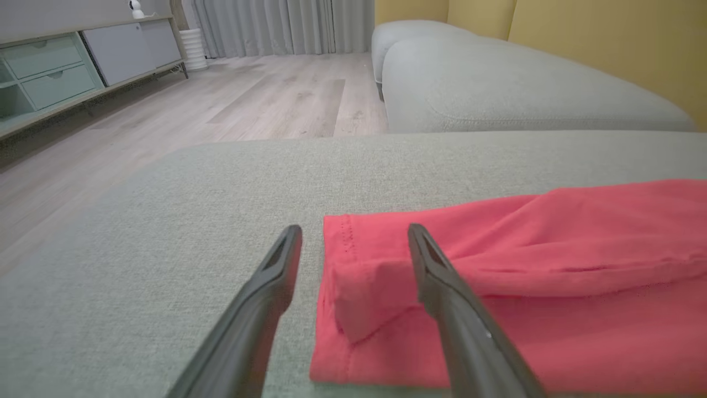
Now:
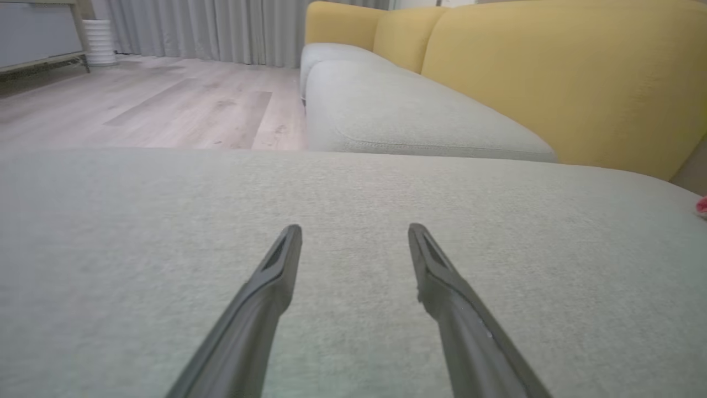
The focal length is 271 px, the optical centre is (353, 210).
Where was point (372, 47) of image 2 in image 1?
[446, 19]
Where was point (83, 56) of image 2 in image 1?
[181, 64]
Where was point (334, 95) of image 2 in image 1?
[423, 75]
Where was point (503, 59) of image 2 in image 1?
[617, 13]
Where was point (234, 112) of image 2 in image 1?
[313, 102]
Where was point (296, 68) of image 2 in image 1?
[365, 52]
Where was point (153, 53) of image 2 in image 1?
[236, 55]
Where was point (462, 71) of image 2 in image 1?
[561, 32]
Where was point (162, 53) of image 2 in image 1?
[243, 53]
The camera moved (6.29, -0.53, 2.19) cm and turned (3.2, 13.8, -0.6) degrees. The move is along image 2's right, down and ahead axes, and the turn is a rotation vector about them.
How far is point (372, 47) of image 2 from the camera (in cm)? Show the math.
In image 1: (446, 19)
Lens distortion: small
With the camera's turn undone = (446, 19) rotated by (-3.2, -13.8, 0.6) degrees = (377, 50)
Shift in x = 377 - 372 = 5 px, too small to triangulate
Estimated depth ~ 239.2 cm
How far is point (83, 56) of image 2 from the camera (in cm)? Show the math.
In image 1: (181, 64)
Lens distortion: too large to triangulate
Estimated depth ~ 198.9 cm
